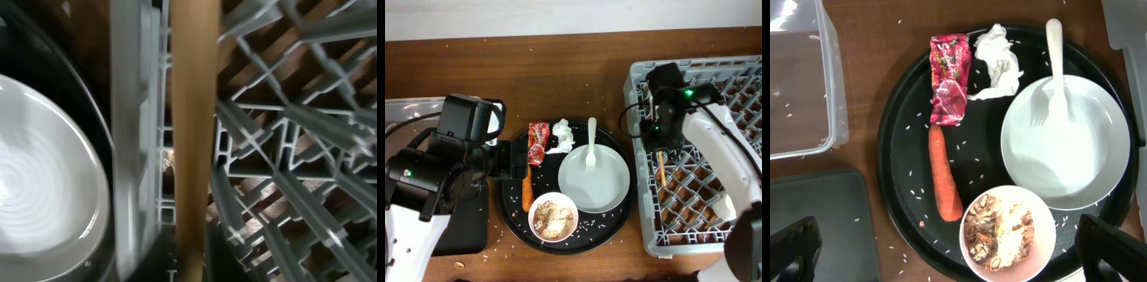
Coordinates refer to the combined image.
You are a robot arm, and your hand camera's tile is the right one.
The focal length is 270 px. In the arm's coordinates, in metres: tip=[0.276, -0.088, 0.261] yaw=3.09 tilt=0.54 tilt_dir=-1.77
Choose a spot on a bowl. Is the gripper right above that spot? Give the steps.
Bowl: at (1008, 233)
Spot straight below the gripper: (931, 177)
Gap right in the image ≈ 0.101 m
Gap up in the image ≈ -0.072 m
Image right, in the arm's axes = (cos(yaw), sin(yaw)) = (cos(3.09), sin(3.09)) = (-0.999, 0.052)
Image up, in the arm's axes = (-sin(yaw), cos(yaw)) = (-0.052, -0.999)
Move = gap right × image right + gap up × image up = 0.101 × (-0.999, 0.052) + (-0.072) × (-0.052, -0.999) = (-0.097, 0.077) m
Target = tip + move = (0.276, -0.088) + (-0.097, 0.077) = (0.179, -0.011) m
Length of the move = √((-0.097)² + 0.077²) = 0.124 m
Lined up (within 0.02 m)? 0.124 ≥ 0.02, so no
